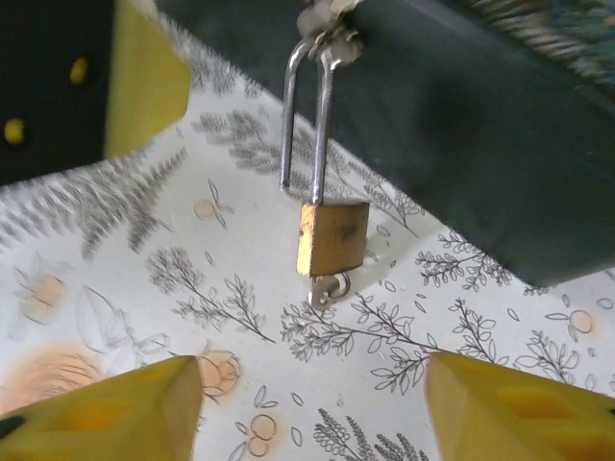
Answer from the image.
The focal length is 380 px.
Question: Relative move from jaws to the brass padlock located at 333,226?
Answer: Looks like 7 mm to the right, 17 mm up and 51 mm forward.

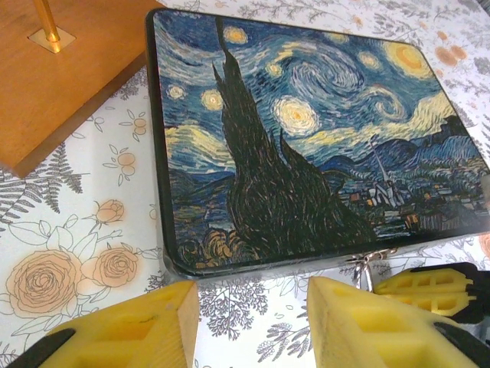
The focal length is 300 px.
Question: Relative move from jaws to the wooden slab located at 51,91?
Answer: Looks like 152 mm to the left, 37 mm up and 163 mm forward.

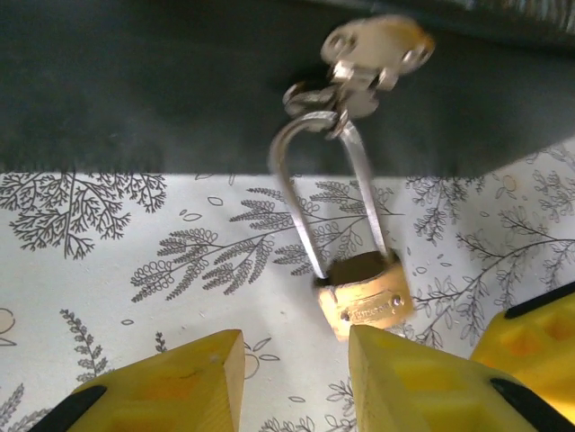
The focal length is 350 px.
Question: Relative move from jaws to the silver latch?
Answer: Looks like 15 mm to the right, 71 mm up and 11 mm forward.

